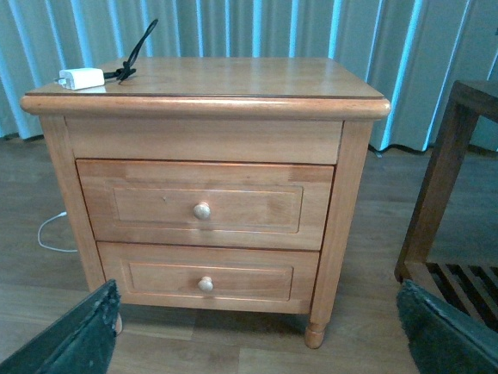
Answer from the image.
the round knob @ column 203, row 211 approach-axis distance ahead of gripper = 14.6 inches
the round knob @ column 203, row 211 lateral displacement from the jaws = left: 1.5 inches
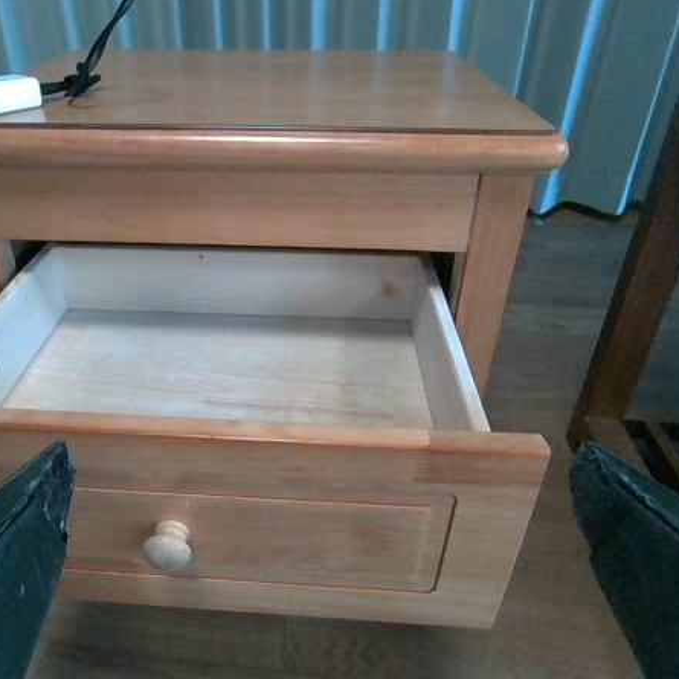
the round knob @ column 170, row 547 approach-axis distance ahead of gripper = 5.4 inches
the round knob @ column 170, row 547 lateral displacement from the jaws = left: 2.2 inches
